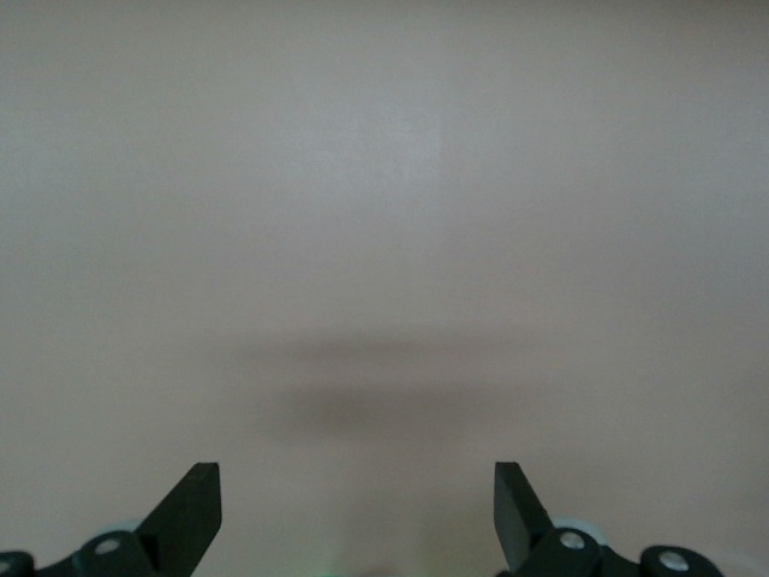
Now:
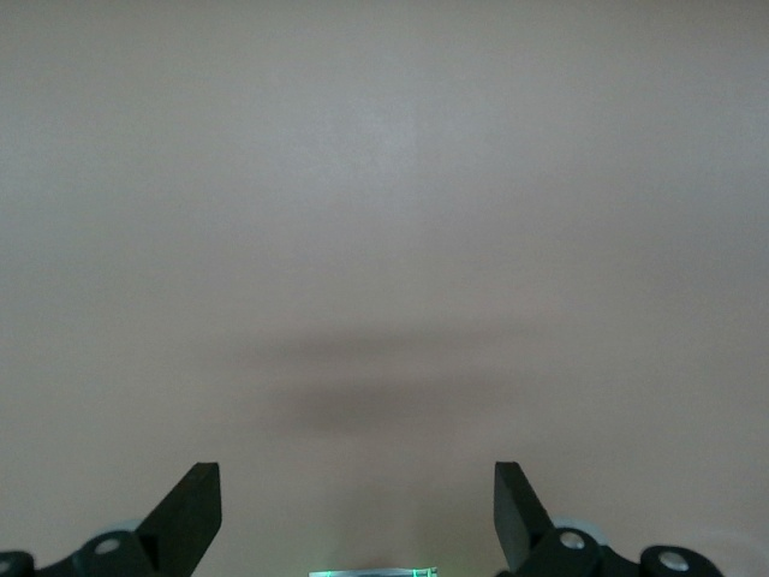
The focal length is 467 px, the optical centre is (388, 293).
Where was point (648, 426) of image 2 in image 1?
[655, 443]
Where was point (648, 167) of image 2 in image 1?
[666, 188]
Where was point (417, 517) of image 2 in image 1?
[422, 525]
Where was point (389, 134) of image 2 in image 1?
[415, 143]
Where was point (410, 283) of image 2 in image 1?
[427, 291]
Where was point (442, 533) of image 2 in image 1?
[447, 541]
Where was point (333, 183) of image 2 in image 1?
[356, 189]
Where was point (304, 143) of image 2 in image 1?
[330, 148]
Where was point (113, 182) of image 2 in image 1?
[137, 177]
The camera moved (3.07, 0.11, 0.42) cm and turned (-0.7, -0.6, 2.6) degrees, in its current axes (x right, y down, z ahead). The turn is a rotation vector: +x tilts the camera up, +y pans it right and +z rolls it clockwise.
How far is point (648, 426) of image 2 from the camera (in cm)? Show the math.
Match in image 1: (655, 443)
Lens distortion: small
Corrected for the turn = (655, 443) rotated by (0.7, 0.6, -2.6) degrees = (667, 425)
Parallax in x = 667 - 648 = 19 px
Pixels from centre = 667 - 388 = 279 px
Depth = (focal length * move right - pixels from centre * move ahead) / parallax = (467 * 3.07 - 279 * 0.42) / 19 = (1433.69 - 117.18) / 19 = 1316.51 / 19 = 69.3 cm
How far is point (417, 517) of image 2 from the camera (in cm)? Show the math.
Match in image 1: (422, 525)
Lens distortion: small
Corrected for the turn = (422, 525) rotated by (0.7, 0.6, -2.6) degrees = (437, 516)
Parallax in x = 437 - 417 = 20 px
Pixels from centre = 437 - 388 = 49 px
Depth = (focal length * move right - pixels from centre * move ahead) / parallax = (467 * 3.07 - 49 * 0.42) / 20 = (1433.69 - 20.58) / 20 = 1413.11 / 20 = 70.7 cm
